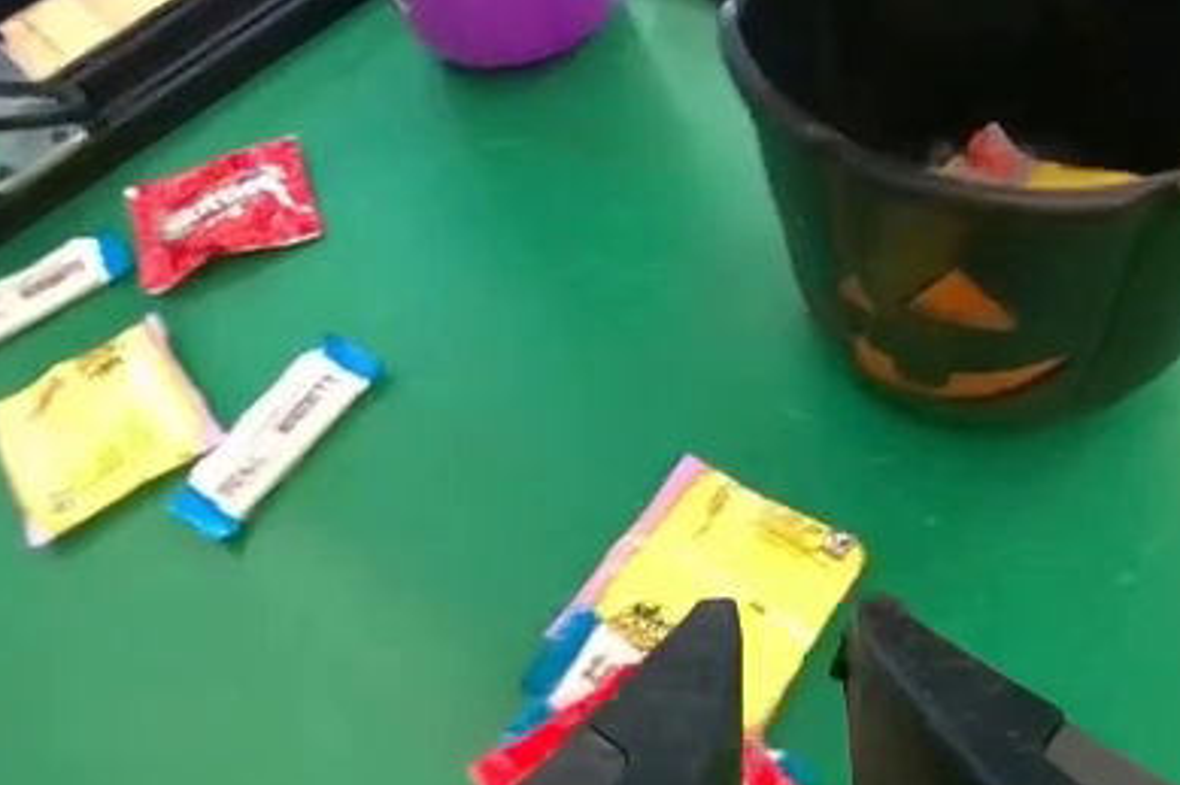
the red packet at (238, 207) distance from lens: 45.4 centimeters.
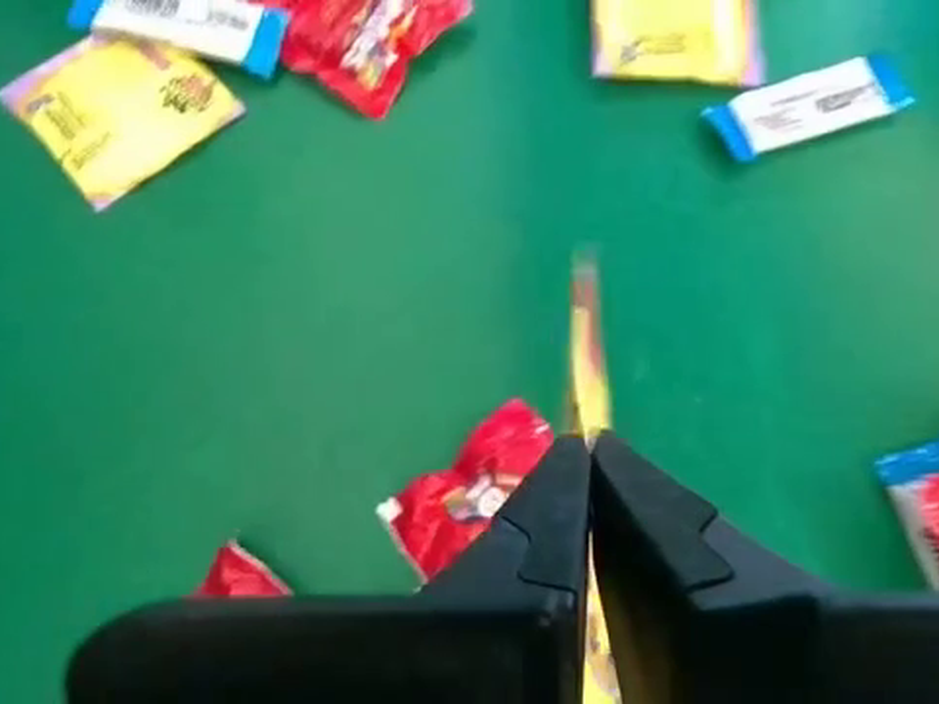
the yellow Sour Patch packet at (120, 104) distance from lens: 28.6 centimeters.
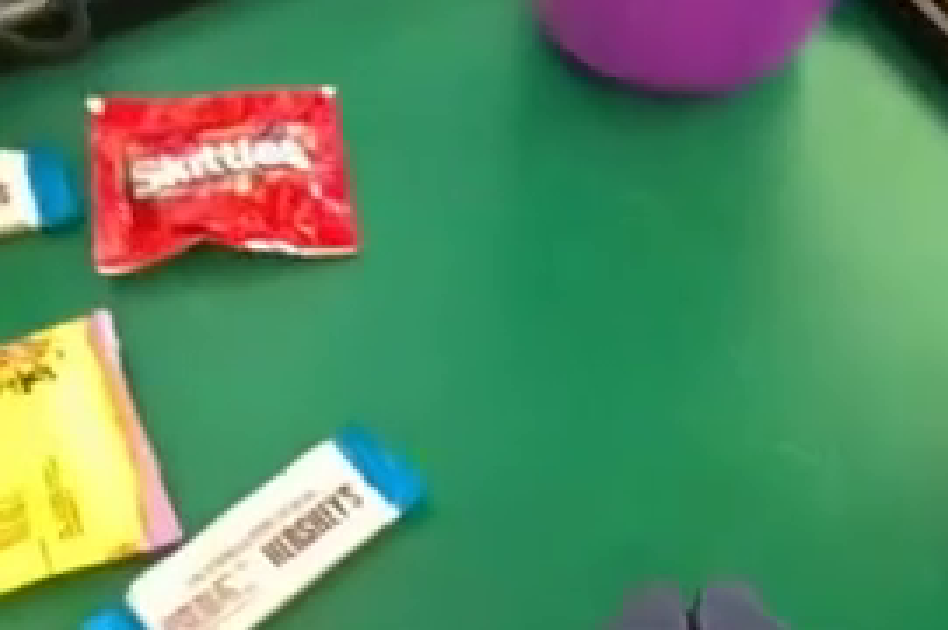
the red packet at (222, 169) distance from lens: 37.5 centimeters.
